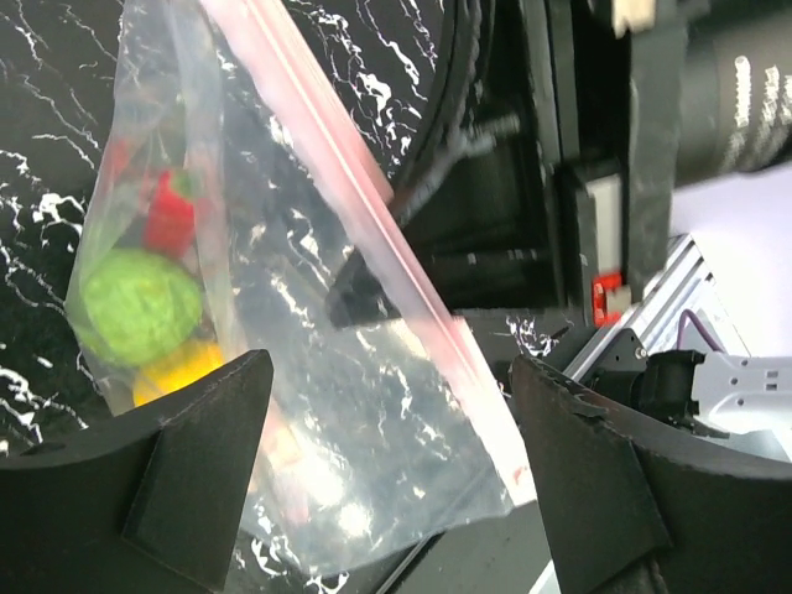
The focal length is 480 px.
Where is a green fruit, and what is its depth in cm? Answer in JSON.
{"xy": [141, 300], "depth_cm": 28.9}
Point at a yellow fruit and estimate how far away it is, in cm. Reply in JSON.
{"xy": [196, 358], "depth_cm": 32.5}
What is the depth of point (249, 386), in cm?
12.5
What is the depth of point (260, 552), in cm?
38.8
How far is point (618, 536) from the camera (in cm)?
8.3
